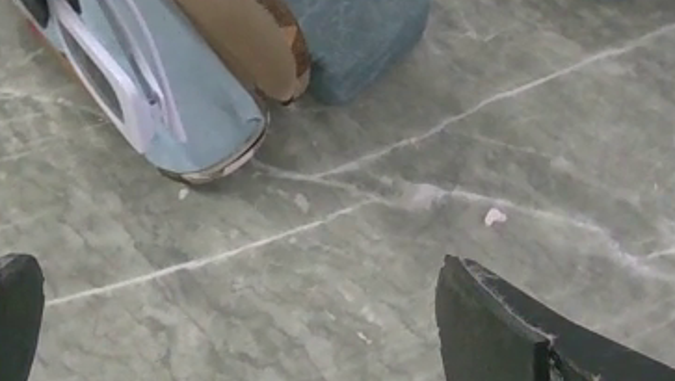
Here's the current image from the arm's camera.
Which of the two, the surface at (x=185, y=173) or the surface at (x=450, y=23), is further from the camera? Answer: The surface at (x=450, y=23)
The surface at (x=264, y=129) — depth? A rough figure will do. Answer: 366 millimeters
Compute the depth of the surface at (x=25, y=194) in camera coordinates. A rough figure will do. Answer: 363 millimeters
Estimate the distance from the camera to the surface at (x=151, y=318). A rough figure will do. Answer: 344 millimeters
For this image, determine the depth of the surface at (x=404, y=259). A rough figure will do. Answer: 361 millimeters
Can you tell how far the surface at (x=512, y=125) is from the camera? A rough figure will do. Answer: 389 millimeters
